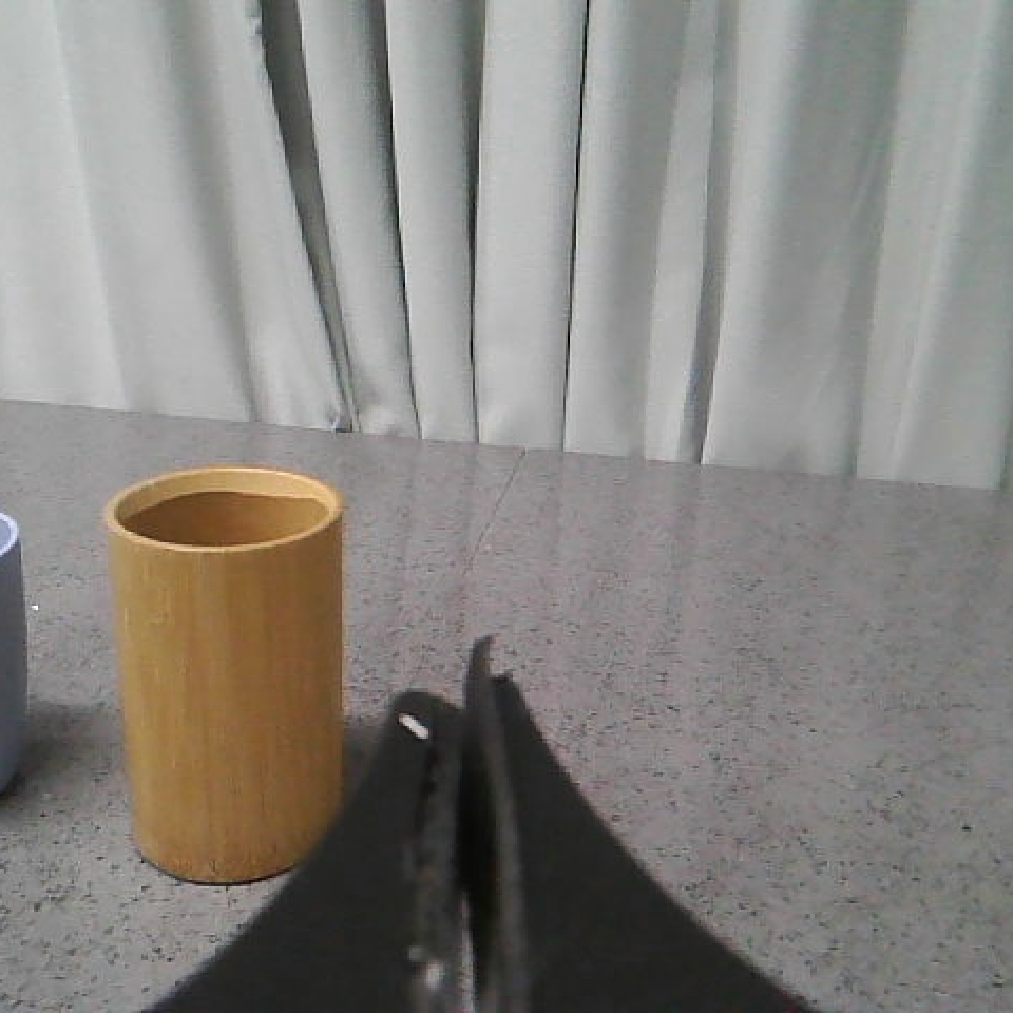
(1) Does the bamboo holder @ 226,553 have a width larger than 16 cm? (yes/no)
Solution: No
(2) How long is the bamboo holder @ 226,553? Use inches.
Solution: 6.0
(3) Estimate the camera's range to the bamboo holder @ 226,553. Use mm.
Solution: 332
